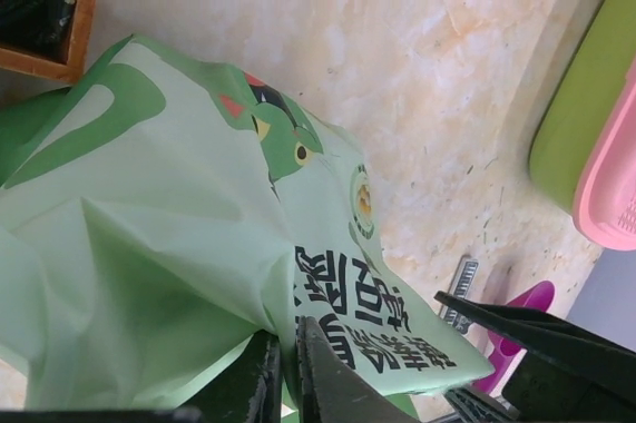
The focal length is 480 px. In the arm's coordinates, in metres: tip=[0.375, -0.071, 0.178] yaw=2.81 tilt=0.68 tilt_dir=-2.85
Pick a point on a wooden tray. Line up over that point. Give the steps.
Wooden tray: pixel (61, 67)
Spot straight below the gripper: (129, 184)
Gap right in the image: about -0.032 m
Gap up in the image: about 0.068 m
Image right, in the arm's axes = (cos(yaw), sin(yaw)) = (cos(2.81), sin(2.81)) = (-0.946, 0.326)
Image up, in the arm's axes = (-sin(yaw), cos(yaw)) = (-0.326, -0.946)
Move = gap right * image right + gap up * image up = -0.032 * (-0.946, 0.326) + 0.068 * (-0.326, -0.946) = (0.008, -0.075) m
New position = tip + move = (0.375, -0.071) + (0.008, -0.075) = (0.383, -0.146) m
Length of the move = sqrt(0.008^2 + (-0.075)^2) = 0.075 m
Lined up before moving (within 0.02 m)? 0.075 >= 0.02, so no
